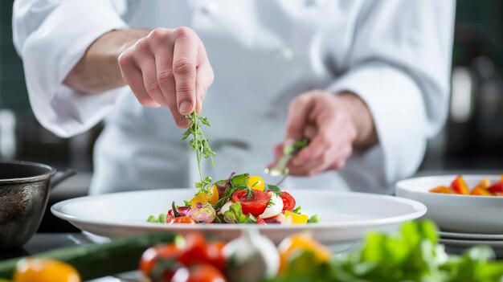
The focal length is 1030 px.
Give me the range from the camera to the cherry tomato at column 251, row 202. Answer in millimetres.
910 mm

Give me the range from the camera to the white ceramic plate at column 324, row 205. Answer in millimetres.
1048 mm

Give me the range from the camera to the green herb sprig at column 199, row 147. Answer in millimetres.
966 mm

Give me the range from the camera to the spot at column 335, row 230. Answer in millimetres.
796 mm

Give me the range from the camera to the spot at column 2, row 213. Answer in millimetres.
888 mm

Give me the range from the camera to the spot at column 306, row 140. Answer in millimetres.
1338 mm

